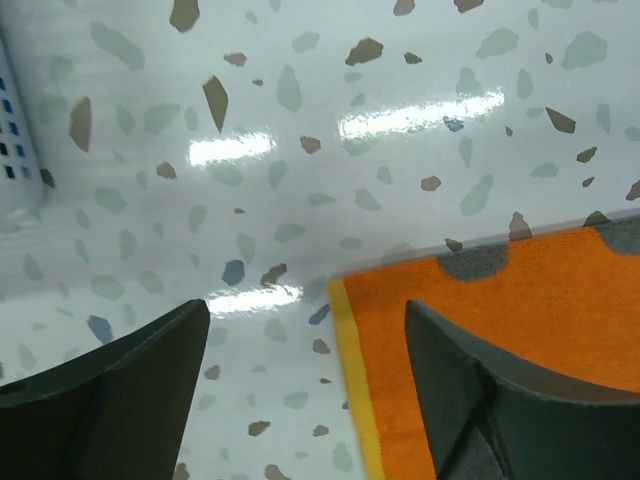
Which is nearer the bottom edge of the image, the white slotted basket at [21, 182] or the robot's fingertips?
the robot's fingertips
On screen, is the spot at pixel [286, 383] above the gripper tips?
nope
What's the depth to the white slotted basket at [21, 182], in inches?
~7.4 inches
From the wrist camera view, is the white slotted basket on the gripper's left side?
yep
